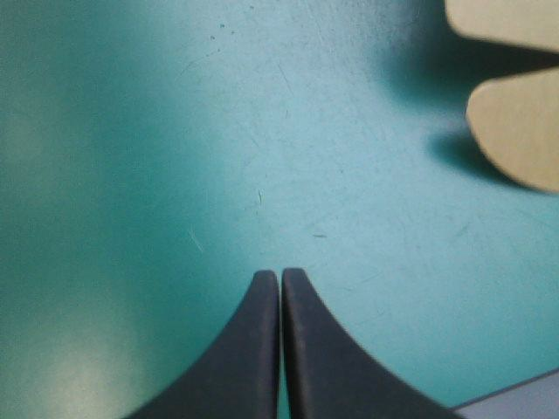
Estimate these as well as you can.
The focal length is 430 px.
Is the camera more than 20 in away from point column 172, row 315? no
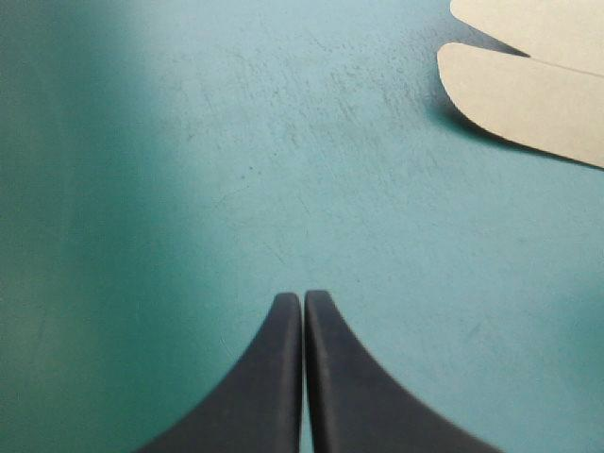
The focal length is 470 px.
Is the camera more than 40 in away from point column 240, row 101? no
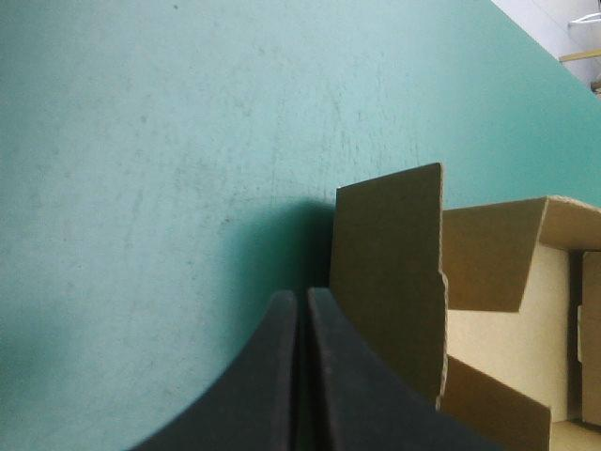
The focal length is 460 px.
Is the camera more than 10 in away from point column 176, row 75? yes
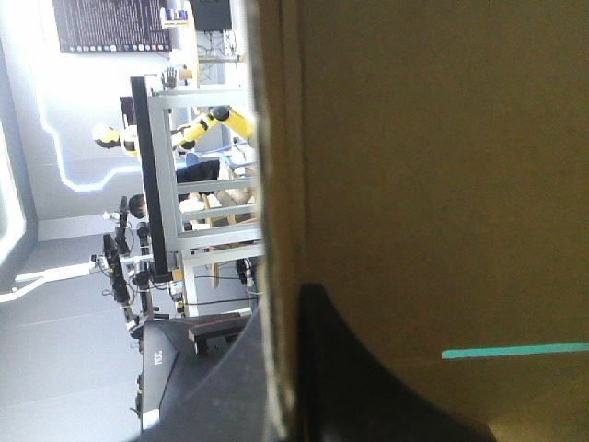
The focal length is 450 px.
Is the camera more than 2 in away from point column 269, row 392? yes
